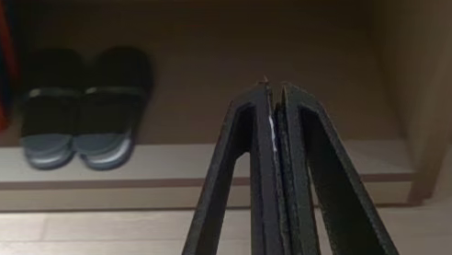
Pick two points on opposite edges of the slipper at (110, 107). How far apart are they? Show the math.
Physical span ≈ 10.1 cm
Opposite edges: (82, 99), (141, 116)
Span in the image = √((141 - 82)² + (116 - 99)²) = 61 px
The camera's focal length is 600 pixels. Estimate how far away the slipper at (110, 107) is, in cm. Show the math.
Distance from the camera = focal length × physical span / span in the image = 600 × 10.1 / 61 = 99.3 cm
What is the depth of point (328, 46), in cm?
113.2
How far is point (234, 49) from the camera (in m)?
1.128
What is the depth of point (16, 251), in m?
0.897
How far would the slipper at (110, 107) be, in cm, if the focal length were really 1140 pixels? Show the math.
Distance from the camera = focal length × physical span / span in the image = 1140 × 10.1 / 61 = 188.8 cm
